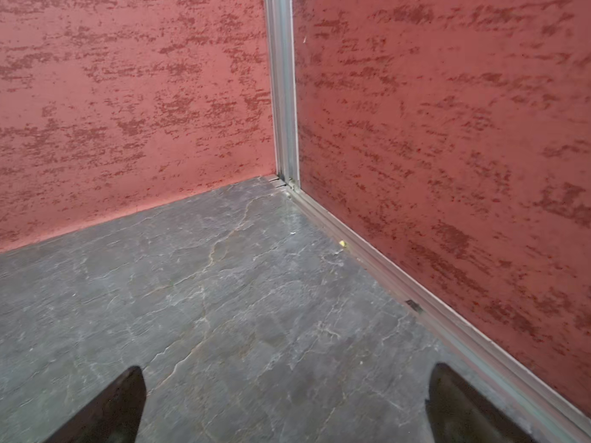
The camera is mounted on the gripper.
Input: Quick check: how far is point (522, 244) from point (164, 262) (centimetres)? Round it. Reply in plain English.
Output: In the real scene, point (522, 244) and point (164, 262) are separated by 36 centimetres, point to point.
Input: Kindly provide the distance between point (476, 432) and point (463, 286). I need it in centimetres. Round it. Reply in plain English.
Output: The estimated distance from point (463, 286) to point (476, 432) is 27 centimetres.
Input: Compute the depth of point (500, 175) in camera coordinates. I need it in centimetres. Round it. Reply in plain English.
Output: The distance between the lens and point (500, 175) is 25 centimetres.
